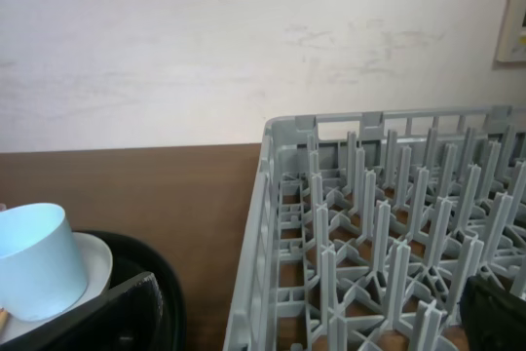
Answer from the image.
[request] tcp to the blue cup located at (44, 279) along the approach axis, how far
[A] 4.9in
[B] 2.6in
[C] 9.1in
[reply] A
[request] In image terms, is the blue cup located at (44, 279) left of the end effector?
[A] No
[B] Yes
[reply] B
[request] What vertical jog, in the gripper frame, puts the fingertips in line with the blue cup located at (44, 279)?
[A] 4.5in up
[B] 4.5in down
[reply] B
